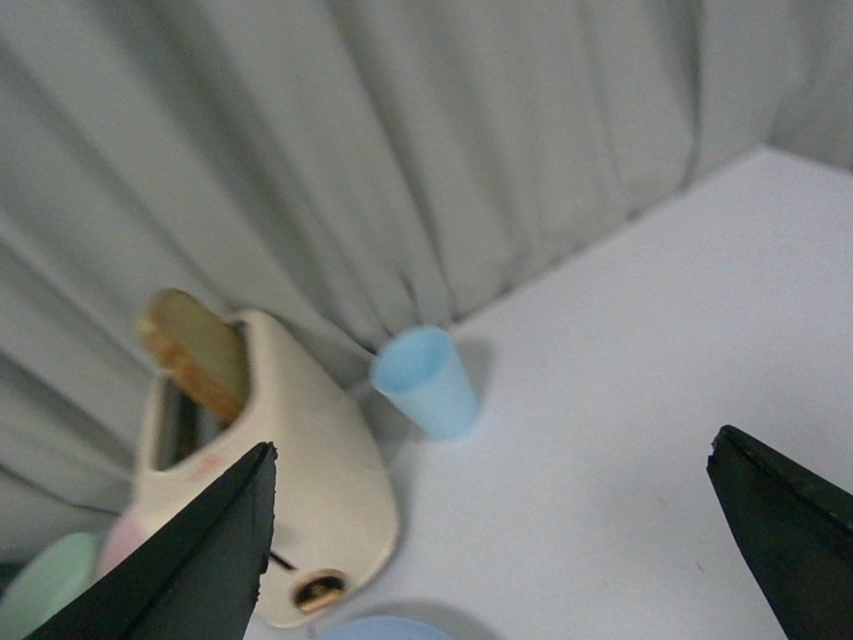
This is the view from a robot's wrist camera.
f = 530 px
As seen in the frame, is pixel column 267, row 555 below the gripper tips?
Yes.

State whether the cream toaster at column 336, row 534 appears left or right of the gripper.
Left.

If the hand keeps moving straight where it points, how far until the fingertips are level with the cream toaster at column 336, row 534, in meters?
0.169 meters.

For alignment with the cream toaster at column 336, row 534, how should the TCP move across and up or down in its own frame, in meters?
0.071 meters to the left, 0.238 meters down.

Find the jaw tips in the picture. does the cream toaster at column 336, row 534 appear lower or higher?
Lower.

